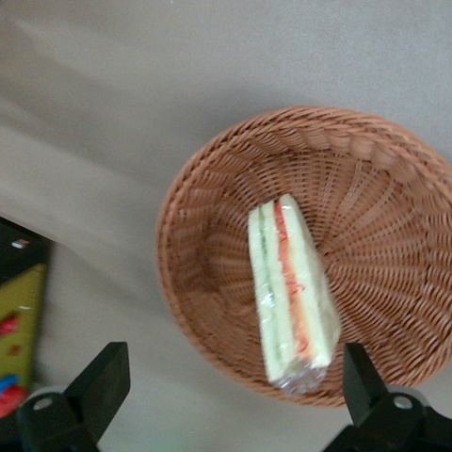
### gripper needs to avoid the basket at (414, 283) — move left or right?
Left.

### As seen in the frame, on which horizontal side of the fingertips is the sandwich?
Right.

